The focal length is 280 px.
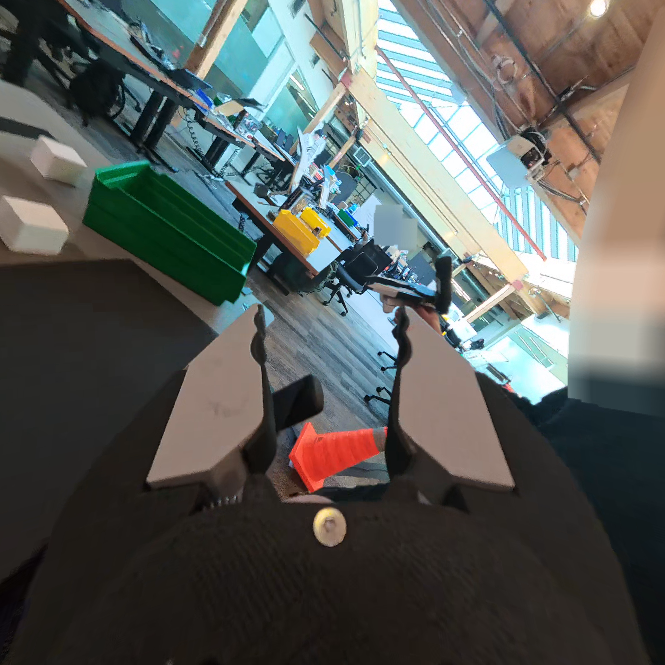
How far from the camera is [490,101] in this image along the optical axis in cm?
333.5

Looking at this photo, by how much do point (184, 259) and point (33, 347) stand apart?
286 mm

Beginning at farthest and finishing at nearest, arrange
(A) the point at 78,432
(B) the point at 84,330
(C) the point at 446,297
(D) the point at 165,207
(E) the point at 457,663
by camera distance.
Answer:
(D) the point at 165,207 > (C) the point at 446,297 > (B) the point at 84,330 > (A) the point at 78,432 > (E) the point at 457,663

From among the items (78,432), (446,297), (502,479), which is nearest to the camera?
(502,479)

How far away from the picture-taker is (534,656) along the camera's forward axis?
37 millimetres

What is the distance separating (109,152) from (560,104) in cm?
401.9

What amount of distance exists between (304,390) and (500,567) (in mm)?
232

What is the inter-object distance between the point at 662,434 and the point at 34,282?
685 mm

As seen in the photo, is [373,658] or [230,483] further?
[230,483]

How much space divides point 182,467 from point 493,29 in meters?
4.77

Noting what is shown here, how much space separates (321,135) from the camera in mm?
3805

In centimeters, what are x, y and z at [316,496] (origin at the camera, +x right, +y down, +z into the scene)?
(-2.1, 20.5, 34.9)

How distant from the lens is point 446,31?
3163 millimetres

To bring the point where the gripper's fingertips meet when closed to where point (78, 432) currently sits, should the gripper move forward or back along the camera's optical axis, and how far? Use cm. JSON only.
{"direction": "forward", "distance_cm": 11.9}

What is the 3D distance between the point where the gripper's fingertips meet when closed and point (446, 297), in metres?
0.51

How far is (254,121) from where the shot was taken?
3411 mm

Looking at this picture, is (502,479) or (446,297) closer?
(502,479)

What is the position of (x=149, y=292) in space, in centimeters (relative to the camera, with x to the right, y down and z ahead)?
(-30.9, -6.8, 47.2)

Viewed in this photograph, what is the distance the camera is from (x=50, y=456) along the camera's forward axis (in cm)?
24.5

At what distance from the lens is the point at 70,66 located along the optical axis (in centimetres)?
272.2

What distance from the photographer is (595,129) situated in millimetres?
2845

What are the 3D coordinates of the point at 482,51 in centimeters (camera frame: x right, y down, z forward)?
(171.5, -321.4, 319.4)

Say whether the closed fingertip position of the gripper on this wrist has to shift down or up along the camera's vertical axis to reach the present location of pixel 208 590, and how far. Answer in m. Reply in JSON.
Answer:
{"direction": "down", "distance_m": 0.054}

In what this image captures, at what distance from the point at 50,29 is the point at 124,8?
2.81 meters

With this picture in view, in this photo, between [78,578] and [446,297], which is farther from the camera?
[446,297]

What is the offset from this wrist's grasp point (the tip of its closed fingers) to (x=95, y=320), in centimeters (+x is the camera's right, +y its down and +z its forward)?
(-31.2, -0.1, 21.5)

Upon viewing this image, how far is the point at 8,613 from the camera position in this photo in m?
0.18
